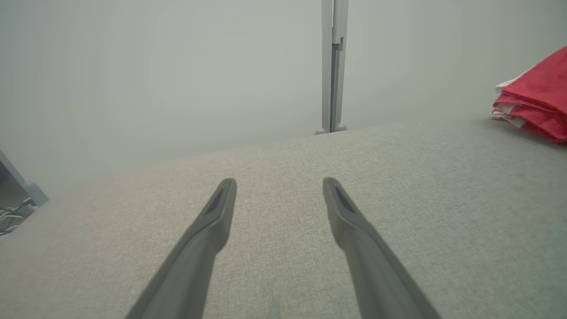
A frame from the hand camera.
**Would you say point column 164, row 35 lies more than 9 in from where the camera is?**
Yes

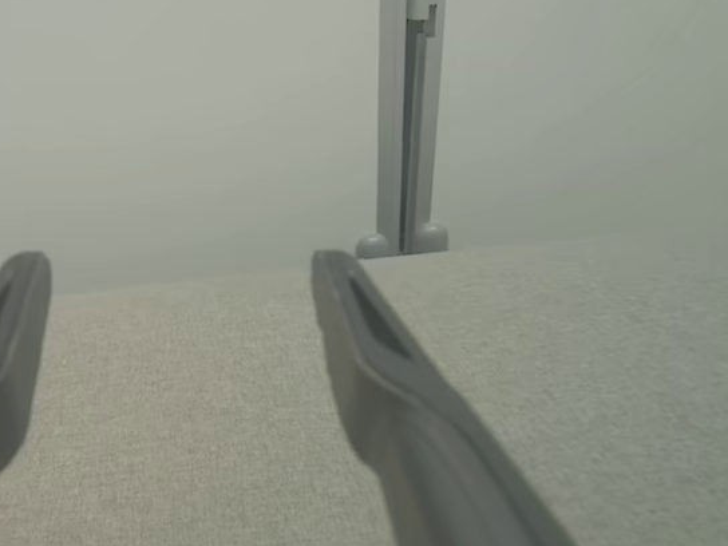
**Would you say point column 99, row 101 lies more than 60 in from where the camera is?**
No

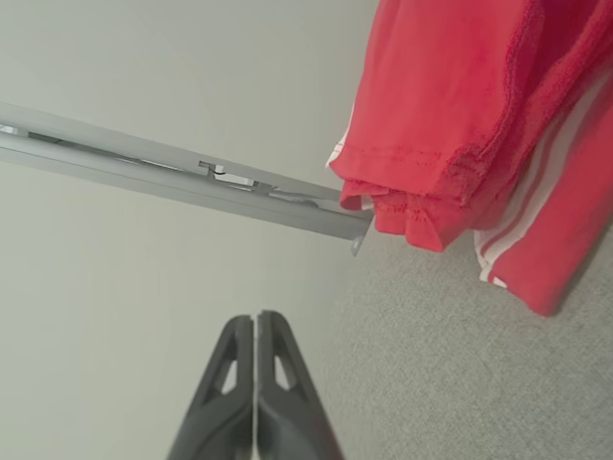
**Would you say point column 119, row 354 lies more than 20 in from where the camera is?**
Yes

